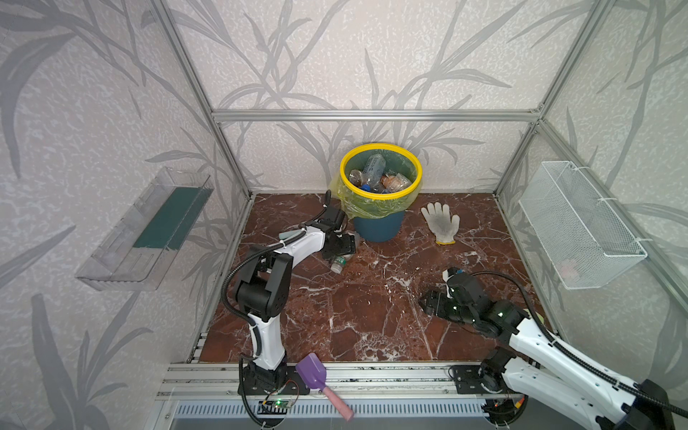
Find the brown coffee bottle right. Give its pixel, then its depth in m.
(395, 183), 0.869 m
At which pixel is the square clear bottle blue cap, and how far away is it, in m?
(375, 165), 0.937 m
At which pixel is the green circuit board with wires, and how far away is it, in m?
(277, 402), 0.720 m
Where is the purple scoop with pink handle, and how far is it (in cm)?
(309, 368), 76.2 cm
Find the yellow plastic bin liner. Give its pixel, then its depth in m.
(354, 205), 0.880 m
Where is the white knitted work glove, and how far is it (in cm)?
(445, 225), 110.5 cm
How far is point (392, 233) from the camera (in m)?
1.08
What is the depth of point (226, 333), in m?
0.84
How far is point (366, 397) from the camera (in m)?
0.73
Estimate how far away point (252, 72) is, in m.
0.87
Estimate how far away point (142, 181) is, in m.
0.69
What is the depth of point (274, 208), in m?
1.18
